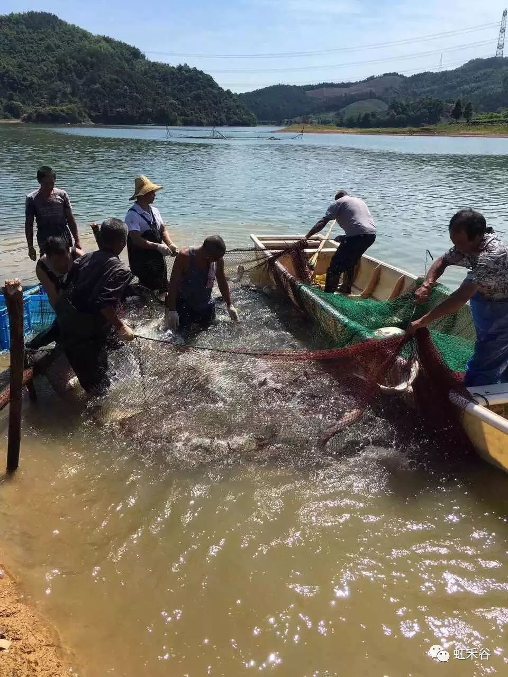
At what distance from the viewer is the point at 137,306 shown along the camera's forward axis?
577cm

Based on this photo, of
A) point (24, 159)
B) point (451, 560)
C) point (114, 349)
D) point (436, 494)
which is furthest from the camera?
point (24, 159)

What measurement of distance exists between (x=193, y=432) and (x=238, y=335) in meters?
2.19

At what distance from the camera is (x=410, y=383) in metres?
3.83

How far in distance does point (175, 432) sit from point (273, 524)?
1247 millimetres

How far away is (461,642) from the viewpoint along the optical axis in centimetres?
237

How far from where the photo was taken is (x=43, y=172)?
5598 millimetres

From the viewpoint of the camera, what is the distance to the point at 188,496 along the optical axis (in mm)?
3320

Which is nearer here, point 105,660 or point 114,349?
point 105,660

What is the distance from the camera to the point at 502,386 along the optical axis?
3.67m

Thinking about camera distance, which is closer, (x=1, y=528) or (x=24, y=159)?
(x=1, y=528)

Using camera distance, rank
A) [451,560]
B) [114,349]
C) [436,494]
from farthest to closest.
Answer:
[114,349] → [436,494] → [451,560]

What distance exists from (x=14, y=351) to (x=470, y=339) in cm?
453

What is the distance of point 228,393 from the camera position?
4.26 meters

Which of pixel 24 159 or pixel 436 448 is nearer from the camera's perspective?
pixel 436 448

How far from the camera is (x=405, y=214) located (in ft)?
49.7

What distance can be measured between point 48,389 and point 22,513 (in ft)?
5.68

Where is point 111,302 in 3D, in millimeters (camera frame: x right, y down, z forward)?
(-1147, -293, 3680)

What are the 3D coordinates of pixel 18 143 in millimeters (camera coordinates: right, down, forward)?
(-21214, -17595, 41031)

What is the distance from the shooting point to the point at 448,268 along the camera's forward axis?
9602mm

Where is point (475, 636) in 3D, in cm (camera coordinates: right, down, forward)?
(117, 157, 240)

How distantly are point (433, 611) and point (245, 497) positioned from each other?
1.36 metres

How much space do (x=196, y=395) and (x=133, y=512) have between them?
4.30ft
